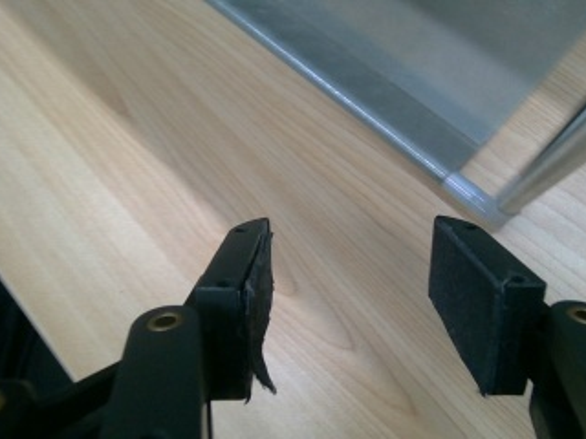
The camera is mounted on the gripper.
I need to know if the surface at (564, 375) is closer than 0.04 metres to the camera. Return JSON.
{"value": false}
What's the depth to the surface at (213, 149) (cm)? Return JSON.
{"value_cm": 23.5}
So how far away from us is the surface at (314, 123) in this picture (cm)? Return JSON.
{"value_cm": 22.5}
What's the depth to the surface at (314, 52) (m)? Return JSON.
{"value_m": 0.233}
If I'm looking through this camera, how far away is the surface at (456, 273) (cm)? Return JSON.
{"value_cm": 8.6}
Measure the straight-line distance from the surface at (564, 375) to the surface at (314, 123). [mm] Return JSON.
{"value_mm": 187}
